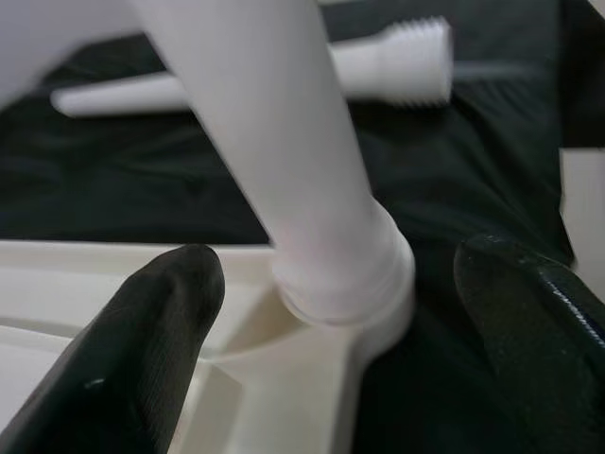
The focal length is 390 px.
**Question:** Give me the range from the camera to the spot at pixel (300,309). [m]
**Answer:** 0.15 m

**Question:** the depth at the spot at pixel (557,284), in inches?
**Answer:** 3 in

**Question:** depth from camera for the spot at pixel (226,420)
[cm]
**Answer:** 14 cm

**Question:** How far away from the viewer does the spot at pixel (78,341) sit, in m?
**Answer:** 0.06 m

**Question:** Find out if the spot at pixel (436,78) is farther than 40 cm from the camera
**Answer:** nope

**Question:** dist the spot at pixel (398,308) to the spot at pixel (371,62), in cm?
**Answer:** 16 cm

